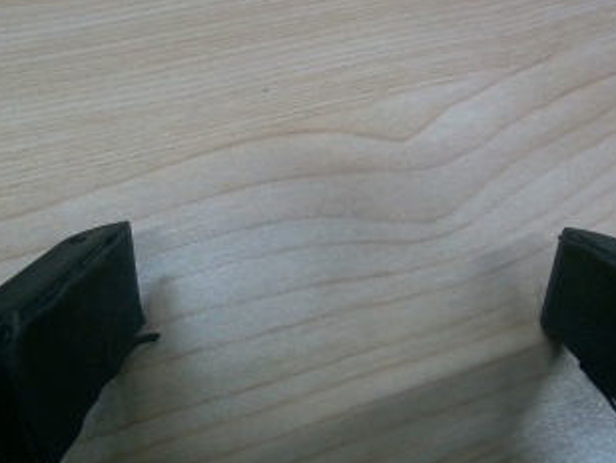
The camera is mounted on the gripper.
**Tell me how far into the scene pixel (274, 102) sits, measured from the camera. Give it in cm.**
12.2cm

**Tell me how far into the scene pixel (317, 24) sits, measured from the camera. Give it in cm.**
13.3cm

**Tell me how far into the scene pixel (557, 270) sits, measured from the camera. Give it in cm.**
8.6cm

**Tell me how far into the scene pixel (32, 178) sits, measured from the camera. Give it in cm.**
10.8cm

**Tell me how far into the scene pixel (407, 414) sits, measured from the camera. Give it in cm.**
9.4cm

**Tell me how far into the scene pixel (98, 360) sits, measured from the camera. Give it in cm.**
7.0cm

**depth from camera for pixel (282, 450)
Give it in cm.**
9.0cm

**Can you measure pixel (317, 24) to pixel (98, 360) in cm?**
11.2cm

